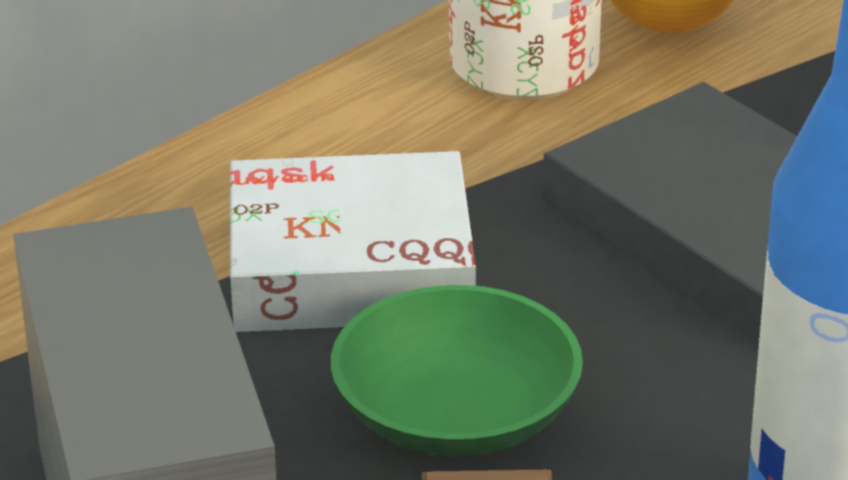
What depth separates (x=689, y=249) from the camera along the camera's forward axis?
36.61 inches

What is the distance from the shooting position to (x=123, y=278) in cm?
79.9

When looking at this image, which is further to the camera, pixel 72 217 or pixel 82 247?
pixel 72 217

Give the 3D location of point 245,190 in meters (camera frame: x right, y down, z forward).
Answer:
(-0.067, -0.019, 0.954)

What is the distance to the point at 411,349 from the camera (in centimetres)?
90.2

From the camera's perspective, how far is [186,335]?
774 millimetres

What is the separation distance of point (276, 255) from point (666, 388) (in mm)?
149

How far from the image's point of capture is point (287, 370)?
90.6cm

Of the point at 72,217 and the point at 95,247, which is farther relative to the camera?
the point at 72,217

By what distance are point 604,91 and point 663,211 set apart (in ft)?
0.41

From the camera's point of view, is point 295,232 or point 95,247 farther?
point 295,232

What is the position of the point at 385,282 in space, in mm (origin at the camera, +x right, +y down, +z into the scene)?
(-14, 15, 915)

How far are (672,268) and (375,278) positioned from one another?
0.11m

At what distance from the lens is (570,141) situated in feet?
3.24

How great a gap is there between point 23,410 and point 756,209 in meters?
0.28

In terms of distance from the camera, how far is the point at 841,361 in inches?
29.46

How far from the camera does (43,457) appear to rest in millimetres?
854
